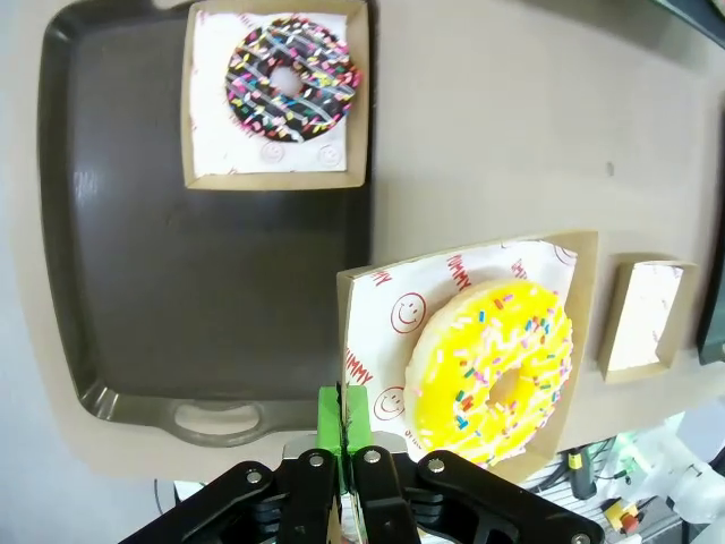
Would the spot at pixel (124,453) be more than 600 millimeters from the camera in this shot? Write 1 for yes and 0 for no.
0
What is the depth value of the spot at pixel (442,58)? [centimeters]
I'd estimate 30.6 centimeters.
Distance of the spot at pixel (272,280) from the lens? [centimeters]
The spot at pixel (272,280) sits about 33.9 centimeters away.
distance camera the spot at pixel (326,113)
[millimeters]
Estimated at 269 millimeters.
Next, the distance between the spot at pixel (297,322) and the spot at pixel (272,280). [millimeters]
About 43 millimeters, straight-line.
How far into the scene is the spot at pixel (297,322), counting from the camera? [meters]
The camera is 0.352 meters from the spot at pixel (297,322).
